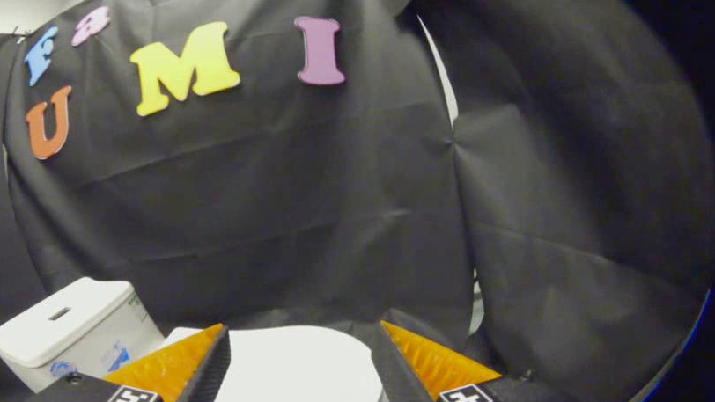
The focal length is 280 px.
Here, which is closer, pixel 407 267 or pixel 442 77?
pixel 442 77

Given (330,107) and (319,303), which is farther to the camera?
(319,303)

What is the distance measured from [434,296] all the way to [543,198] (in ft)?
2.201

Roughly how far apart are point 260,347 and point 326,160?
729 millimetres

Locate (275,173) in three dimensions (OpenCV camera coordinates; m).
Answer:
(-0.280, -0.110, 0.943)

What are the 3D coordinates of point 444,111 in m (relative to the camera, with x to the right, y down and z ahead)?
(0.310, -0.353, 0.903)

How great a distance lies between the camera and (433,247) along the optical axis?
103.1 centimetres

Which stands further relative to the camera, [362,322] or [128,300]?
[362,322]

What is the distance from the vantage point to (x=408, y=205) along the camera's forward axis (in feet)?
3.337

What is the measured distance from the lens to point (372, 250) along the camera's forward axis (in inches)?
42.32

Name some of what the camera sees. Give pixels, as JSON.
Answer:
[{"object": "white tank", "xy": [72, 328]}]

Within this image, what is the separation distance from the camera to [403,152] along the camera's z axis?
3.156 feet

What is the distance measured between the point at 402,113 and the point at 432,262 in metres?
0.633

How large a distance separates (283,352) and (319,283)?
2.295 ft

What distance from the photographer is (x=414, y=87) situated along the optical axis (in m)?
0.894

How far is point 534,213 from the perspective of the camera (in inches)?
24.74

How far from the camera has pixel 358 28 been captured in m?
0.852

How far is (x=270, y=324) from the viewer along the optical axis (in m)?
1.085
